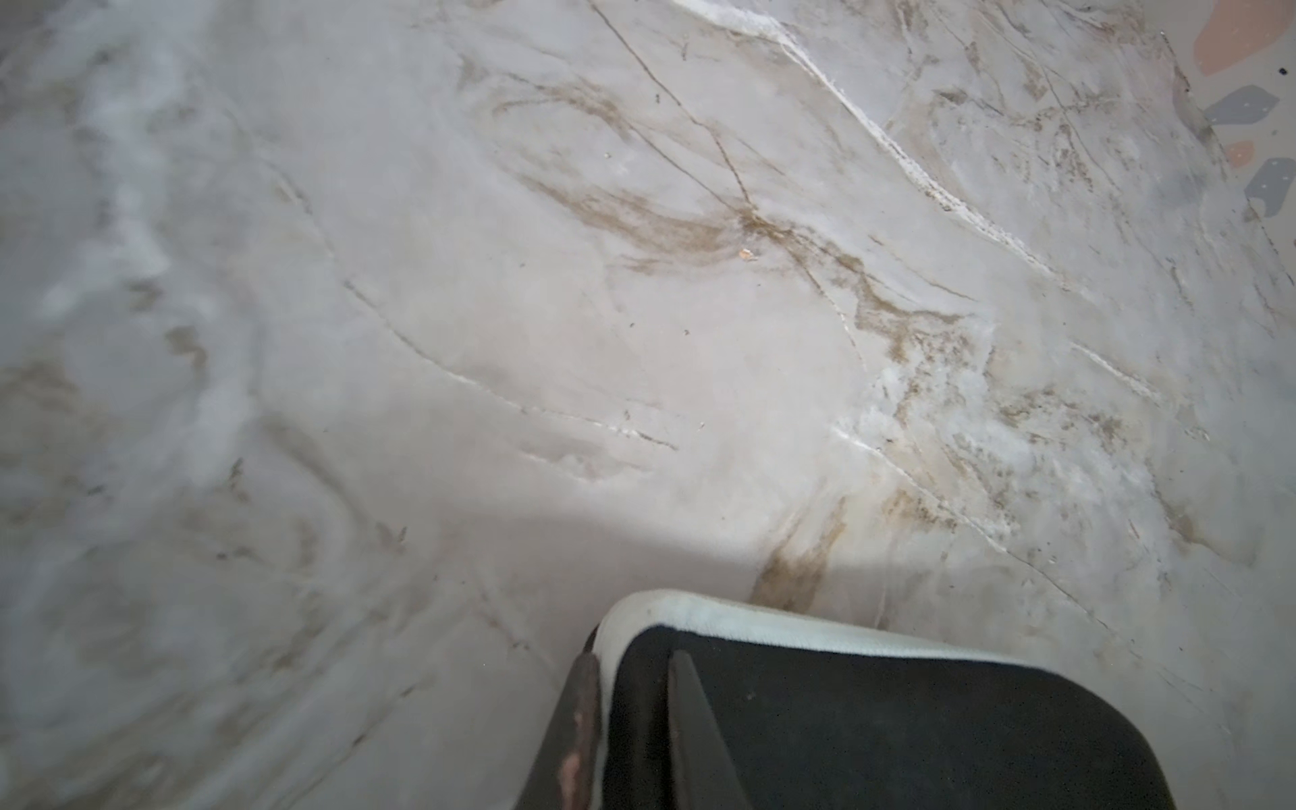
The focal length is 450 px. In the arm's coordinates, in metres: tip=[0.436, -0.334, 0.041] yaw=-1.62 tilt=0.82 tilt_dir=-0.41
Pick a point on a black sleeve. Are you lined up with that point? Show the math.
Black sleeve: pixel (877, 730)
Where the gripper would land if lowered vertically: (640, 678)
Offset right in the picture ~ 0.076 m
Offset up in the picture ~ -0.020 m
Picture right, in the arm's axes = (cos(yaw), sin(yaw)) = (cos(-1.62), sin(-1.62)) = (-0.049, -0.999)
Picture up, in the arm's axes = (-sin(yaw), cos(yaw)) = (0.999, -0.049)
Move = offset right * picture right + offset up * picture up = 0.076 * (-0.049, -0.999) + (-0.020) * (0.999, -0.049) = (-0.024, -0.075) m
New position = tip + move = (0.436, -0.334) + (-0.024, -0.075) = (0.412, -0.409) m
Length of the move = sqrt((-0.024)**2 + (-0.075)**2) = 0.079 m
Lined up (within 0.02 m)? 0.079 >= 0.02, so no
